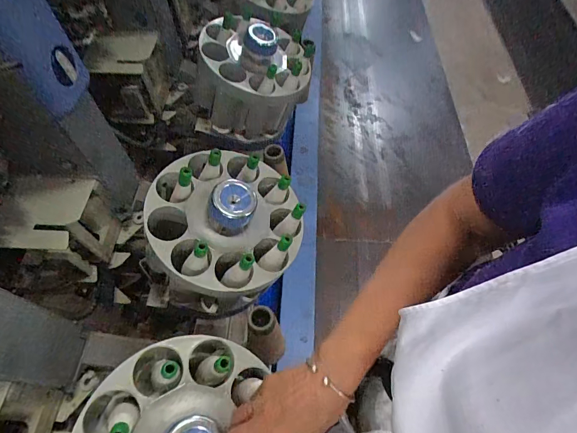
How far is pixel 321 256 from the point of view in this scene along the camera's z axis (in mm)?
1508

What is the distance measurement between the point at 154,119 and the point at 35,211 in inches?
15.12

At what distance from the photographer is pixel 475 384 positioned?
0.206 metres

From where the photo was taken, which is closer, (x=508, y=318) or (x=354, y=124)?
(x=508, y=318)

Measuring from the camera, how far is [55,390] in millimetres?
522

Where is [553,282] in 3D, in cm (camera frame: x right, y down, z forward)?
(13.2, 3.3, 17.6)

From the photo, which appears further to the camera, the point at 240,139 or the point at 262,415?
the point at 240,139

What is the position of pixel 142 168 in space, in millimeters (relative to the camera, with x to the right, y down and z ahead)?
(-367, -120, 890)

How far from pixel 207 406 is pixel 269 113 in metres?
0.587

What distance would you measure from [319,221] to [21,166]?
1095 mm

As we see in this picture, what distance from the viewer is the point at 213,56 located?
0.700 meters

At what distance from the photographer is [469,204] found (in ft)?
1.040

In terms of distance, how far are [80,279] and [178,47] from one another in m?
0.565

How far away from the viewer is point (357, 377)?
1.103 feet

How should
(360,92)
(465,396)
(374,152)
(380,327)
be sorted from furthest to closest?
(360,92)
(374,152)
(380,327)
(465,396)

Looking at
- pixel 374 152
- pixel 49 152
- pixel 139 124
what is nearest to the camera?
pixel 49 152

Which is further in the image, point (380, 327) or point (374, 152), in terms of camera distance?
point (374, 152)

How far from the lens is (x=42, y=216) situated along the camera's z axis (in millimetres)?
544

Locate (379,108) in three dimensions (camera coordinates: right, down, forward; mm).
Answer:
(591, -706, 2301)

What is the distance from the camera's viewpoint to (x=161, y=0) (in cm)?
71.2

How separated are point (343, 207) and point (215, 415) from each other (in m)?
1.176

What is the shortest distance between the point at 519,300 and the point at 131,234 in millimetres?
686

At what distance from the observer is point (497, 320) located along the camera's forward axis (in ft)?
0.648
